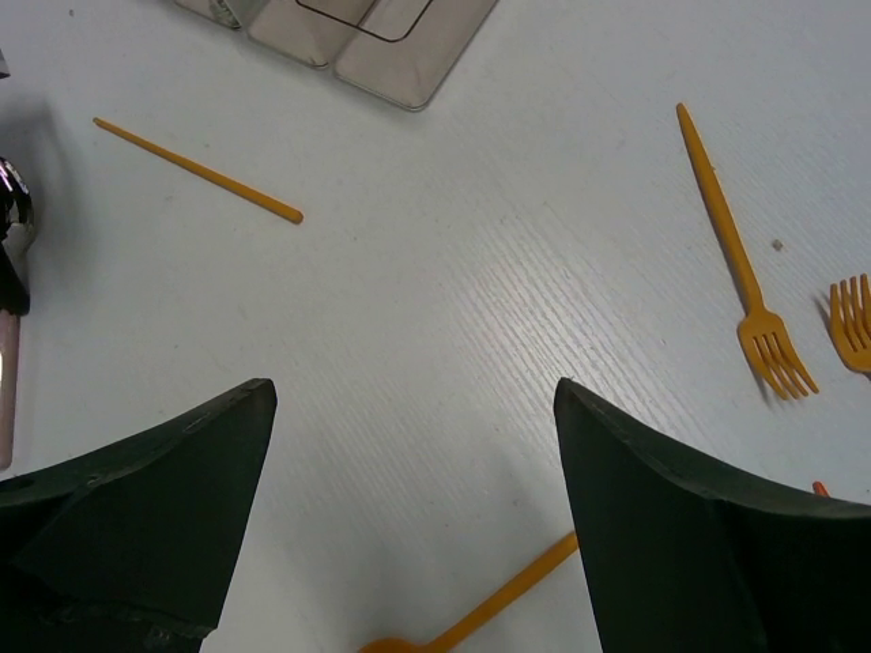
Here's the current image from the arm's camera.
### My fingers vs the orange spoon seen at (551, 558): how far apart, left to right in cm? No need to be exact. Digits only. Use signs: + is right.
6

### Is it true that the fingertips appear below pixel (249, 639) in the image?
no

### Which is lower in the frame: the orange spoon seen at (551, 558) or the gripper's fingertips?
the orange spoon seen at (551, 558)

